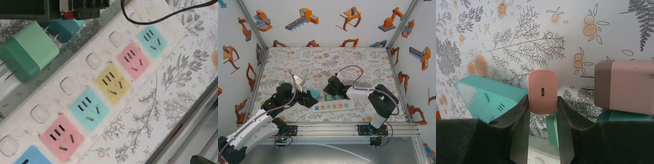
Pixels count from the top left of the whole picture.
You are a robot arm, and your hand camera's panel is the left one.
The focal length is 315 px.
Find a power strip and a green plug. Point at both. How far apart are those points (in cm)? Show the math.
Power strip: at (83, 108), depth ~ 31.2 cm
Green plug: at (27, 52), depth ~ 29.6 cm
Gap across the image ~ 7.4 cm
Depth gap = 31.2 - 29.6 = 1.6 cm
Distance = sqrt(gap across the image**2 + depth gap**2) = sqrt(7.4**2 + 1.6**2) = 7.6 cm
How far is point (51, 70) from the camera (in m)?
0.331
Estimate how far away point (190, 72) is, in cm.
43.7
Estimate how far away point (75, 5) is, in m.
0.219
